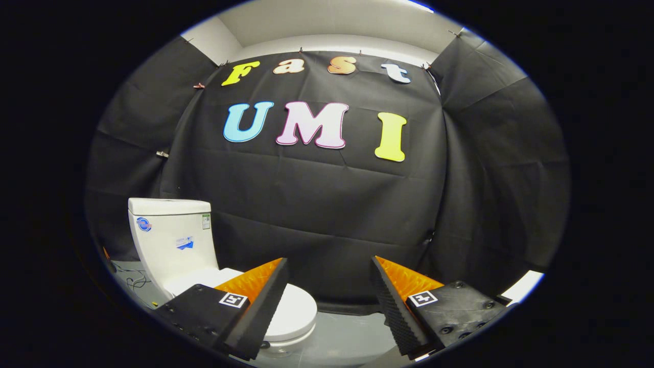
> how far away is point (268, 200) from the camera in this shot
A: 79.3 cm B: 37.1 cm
A: 79.3 cm
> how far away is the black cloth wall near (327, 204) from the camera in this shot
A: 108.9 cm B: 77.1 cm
B: 77.1 cm
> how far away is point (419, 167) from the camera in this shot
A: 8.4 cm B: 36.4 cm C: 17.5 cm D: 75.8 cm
D: 75.8 cm
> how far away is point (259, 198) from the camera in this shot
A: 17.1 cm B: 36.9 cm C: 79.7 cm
C: 79.7 cm
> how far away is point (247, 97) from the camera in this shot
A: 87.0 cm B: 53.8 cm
A: 87.0 cm
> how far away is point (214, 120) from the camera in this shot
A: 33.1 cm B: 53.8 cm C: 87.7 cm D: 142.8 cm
C: 87.7 cm
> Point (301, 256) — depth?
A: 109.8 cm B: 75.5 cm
B: 75.5 cm
